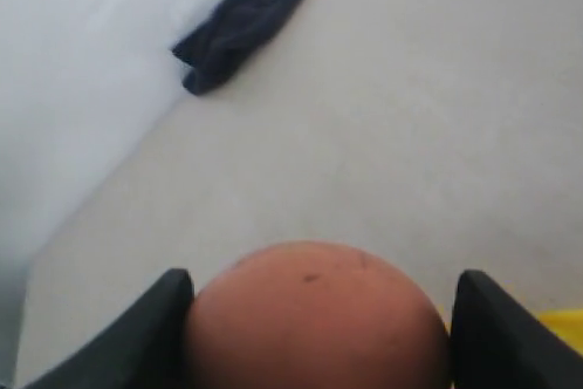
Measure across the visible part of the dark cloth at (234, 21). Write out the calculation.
True size: about 8.1 cm
Edge pixels: (218, 4), (259, 48)
Apparent size = sqrt((259 - 218)^2 + (48 - 4)^2) = 60 px
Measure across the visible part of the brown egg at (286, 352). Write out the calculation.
True size: about 4.7 cm
Edge pixels: (186, 352), (447, 352)
Apparent size = 447 - 186 = 261 px
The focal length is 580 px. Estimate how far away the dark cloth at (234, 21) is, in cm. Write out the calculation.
Distance from the camera = focal length * true size / apparent size = 580 * 8.1 / 60 = 78.3 cm
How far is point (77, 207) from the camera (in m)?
0.823
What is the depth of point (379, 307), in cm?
9.9
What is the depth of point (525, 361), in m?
0.083
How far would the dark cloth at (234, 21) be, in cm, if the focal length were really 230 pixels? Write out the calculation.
Distance from the camera = focal length * true size / apparent size = 230 * 8.1 / 60 = 31.1 cm
